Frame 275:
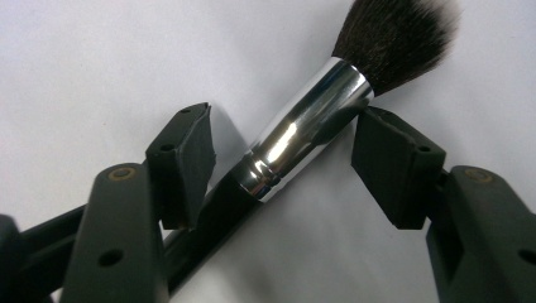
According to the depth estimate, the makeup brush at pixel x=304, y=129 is 87 mm from the camera.
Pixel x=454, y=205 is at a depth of 60 mm.
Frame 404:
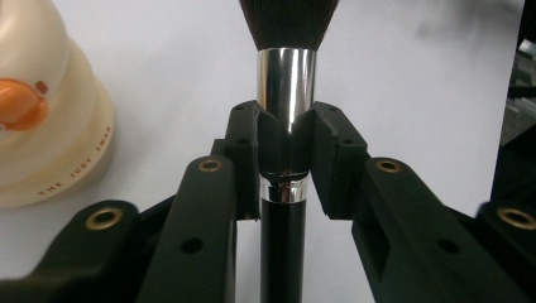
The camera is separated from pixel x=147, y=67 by 224 mm.
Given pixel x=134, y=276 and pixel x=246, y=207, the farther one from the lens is pixel x=246, y=207.
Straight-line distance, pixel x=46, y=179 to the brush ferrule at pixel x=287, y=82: 144 mm.
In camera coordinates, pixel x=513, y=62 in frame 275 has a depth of 105 mm.
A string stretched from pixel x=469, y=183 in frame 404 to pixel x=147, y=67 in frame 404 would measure 292 mm.
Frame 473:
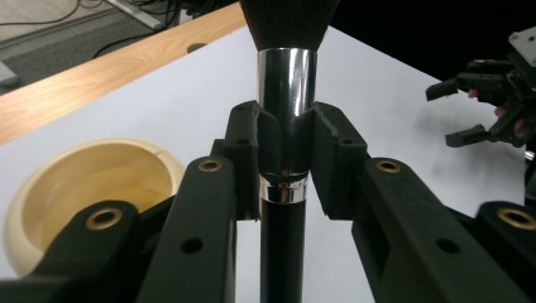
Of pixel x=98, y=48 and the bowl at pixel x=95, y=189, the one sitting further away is pixel x=98, y=48.
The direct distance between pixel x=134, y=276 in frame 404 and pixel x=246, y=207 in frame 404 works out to 36 mm.
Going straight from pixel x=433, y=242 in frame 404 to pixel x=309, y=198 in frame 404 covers 150 mm.
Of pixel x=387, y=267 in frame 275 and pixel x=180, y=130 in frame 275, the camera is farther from pixel x=387, y=267 in frame 275.
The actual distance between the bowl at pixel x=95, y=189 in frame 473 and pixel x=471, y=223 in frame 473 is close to 216 mm.
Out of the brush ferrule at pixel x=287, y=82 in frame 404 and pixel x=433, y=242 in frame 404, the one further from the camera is the brush ferrule at pixel x=287, y=82 in frame 404.
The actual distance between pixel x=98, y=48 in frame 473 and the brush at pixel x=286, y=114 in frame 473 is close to 1750 mm.
